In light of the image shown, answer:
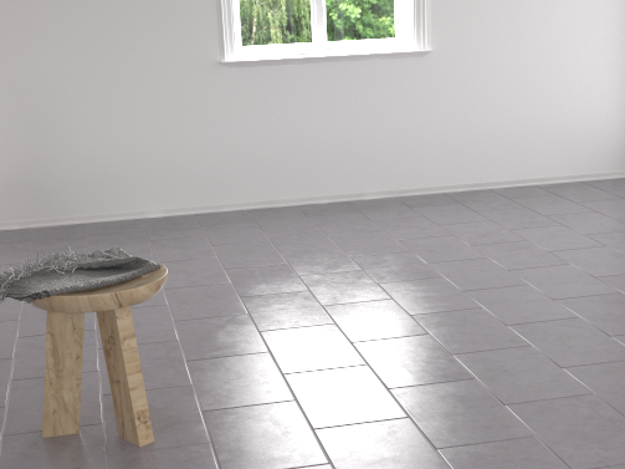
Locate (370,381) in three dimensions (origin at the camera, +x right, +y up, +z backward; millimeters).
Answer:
(194, -488, -3640)

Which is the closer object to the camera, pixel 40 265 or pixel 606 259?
pixel 40 265

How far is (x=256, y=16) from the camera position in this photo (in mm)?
6548

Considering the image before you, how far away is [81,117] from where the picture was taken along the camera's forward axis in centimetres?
625

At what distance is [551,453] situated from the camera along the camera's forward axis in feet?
9.89

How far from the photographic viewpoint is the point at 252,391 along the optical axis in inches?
142

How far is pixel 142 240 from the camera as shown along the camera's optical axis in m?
5.87

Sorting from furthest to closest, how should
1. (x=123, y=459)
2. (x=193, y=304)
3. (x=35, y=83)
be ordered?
(x=35, y=83) → (x=193, y=304) → (x=123, y=459)

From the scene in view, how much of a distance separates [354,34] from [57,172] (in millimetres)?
1928

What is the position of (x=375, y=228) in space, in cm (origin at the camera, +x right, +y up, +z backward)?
(34, 3, -590)

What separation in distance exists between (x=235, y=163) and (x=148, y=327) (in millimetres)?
2290

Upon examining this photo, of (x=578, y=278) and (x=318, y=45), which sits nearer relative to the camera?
(x=578, y=278)

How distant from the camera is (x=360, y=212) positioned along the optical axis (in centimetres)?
633

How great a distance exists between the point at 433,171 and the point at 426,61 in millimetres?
653

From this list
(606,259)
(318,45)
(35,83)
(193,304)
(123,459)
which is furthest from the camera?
(318,45)

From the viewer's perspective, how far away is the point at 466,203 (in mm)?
6443

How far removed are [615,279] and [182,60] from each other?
9.30 ft

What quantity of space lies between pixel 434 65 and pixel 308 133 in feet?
2.79

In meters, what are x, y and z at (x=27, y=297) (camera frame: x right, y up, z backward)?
(-0.79, -0.18, -3.09)

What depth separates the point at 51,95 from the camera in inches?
244

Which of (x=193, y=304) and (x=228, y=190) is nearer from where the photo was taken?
(x=193, y=304)

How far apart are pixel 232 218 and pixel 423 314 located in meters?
2.20

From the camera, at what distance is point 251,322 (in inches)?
171
